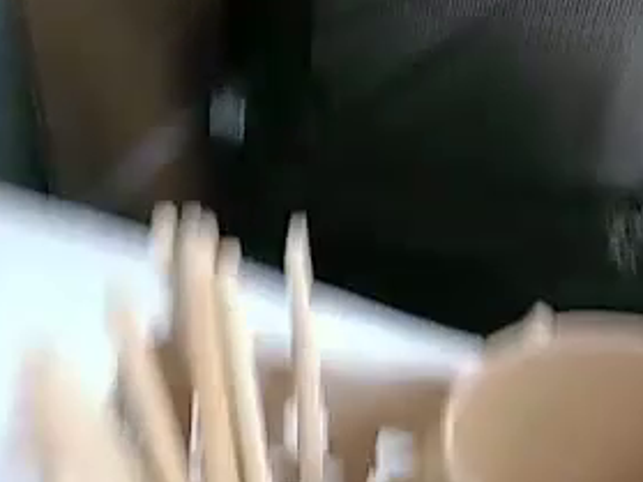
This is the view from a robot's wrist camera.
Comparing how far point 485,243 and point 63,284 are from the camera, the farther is point 485,243.
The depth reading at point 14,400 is 17 inches.
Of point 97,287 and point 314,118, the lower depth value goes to point 97,287.
